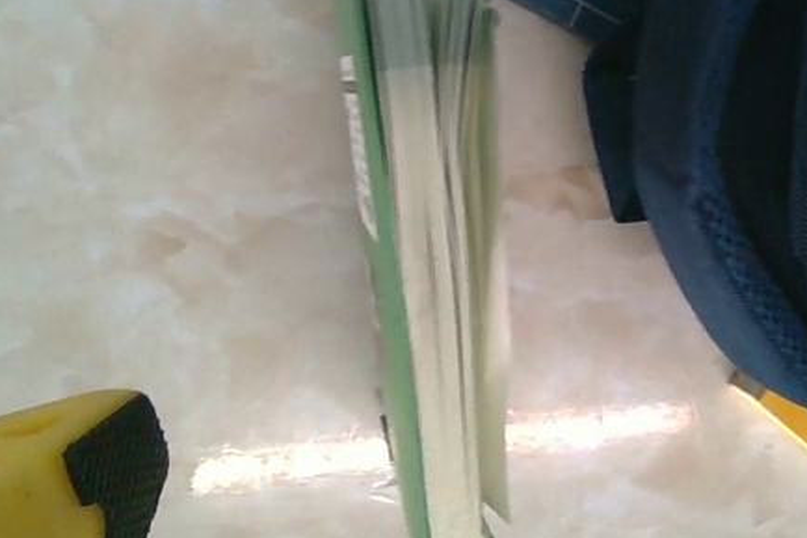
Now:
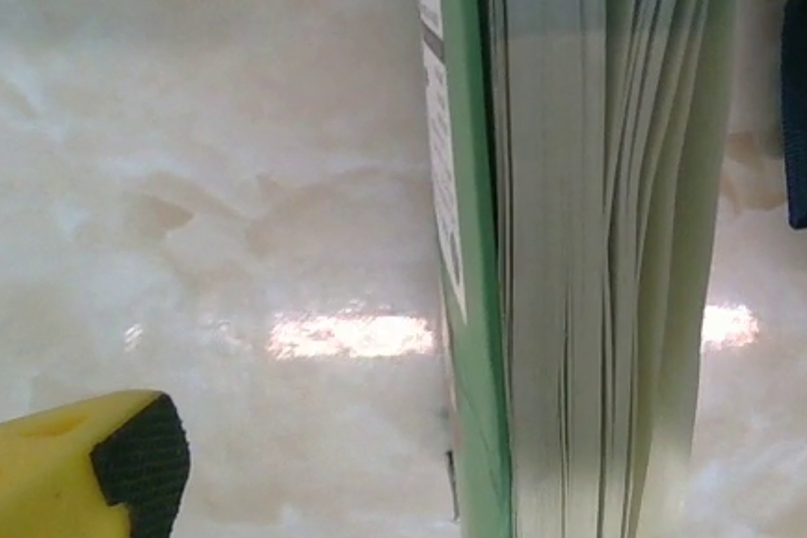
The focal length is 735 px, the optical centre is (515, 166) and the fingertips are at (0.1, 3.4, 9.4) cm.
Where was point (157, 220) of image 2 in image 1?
[160, 249]
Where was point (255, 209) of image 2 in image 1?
[232, 237]
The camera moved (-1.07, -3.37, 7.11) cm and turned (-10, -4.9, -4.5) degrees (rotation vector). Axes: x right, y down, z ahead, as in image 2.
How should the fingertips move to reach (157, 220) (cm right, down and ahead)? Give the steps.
Same point in image 1: (160, 249)
Lens distortion: small
Without the rotation = (160, 249) rotated by (10, 4.9, 4.5) degrees = (235, 95)
Shift in y = 95 - 220 = -125 px
Pixels from centre = 95 - 166 = -71 px
Depth = (focal length * move down - pixels from centre * move ahead) / shift = (735 * (-3.37) - (-71) * 7.11) / (-125) = (-2476.95 - (-504.81)) / (-125) = -1972.14 / (-125) = 15.8 cm
Right of the camera = (x - centre x) * depth / focal length = (157 - 515) * 15.8 / 735 = -7.7 cm
Down from the camera = (y - centre y) * depth / focal length = (220 - 166) * 15.8 / 735 = 1.2 cm
From the fingertips = (right, down, depth) - fingertips = (-7.7, 1.2, 15.8) - (0.1, 3.4, 9.4) = (-7.8, -2.2, 6.4) cm
Between the fingers? no
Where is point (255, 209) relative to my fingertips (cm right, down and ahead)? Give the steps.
Same point in image 1: (232, 237)
Lens distortion: small
Without the rotation = (232, 237) rotated by (10, 4.9, 4.5) degrees = (302, 89)
Shift in y = 89 - 209 = -120 px
Pixels from centre = 89 - 166 = -77 px
Depth = (focal length * move down - pixels from centre * move ahead) / shift = (735 * (-3.37) - (-77) * 7.11) / (-120) = (-2476.95 - (-547.47)) / (-120) = -1929.48 / (-120) = 16.1 cm
Right of the camera = (x - centre x) * depth / focal length = (255 - 515) * 16.1 / 735 = -5.7 cm
Down from the camera = (y - centre y) * depth / focal length = (209 - 166) * 16.1 / 735 = 0.9 cm
From the fingertips = (right, down, depth) - fingertips = (-5.7, 0.9, 16.1) - (0.1, 3.4, 9.4) = (-5.8, -2.5, 6.7) cm
Between the fingers? no
